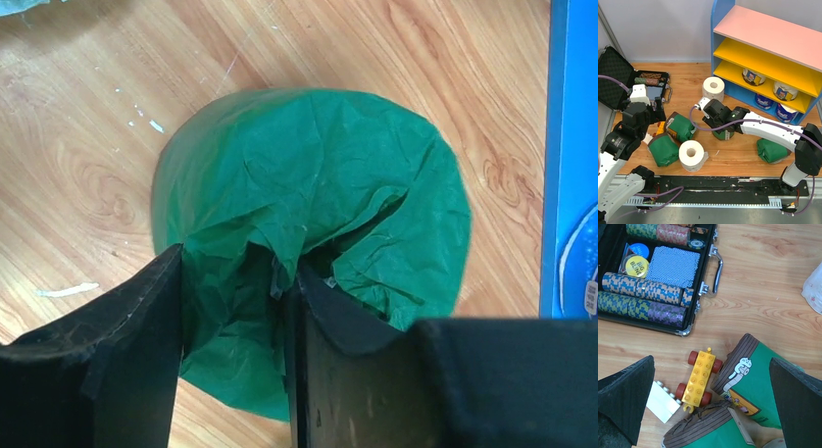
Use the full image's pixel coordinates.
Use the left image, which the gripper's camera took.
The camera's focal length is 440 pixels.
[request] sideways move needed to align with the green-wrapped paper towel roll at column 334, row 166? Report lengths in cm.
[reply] right by 2.9 centimetres
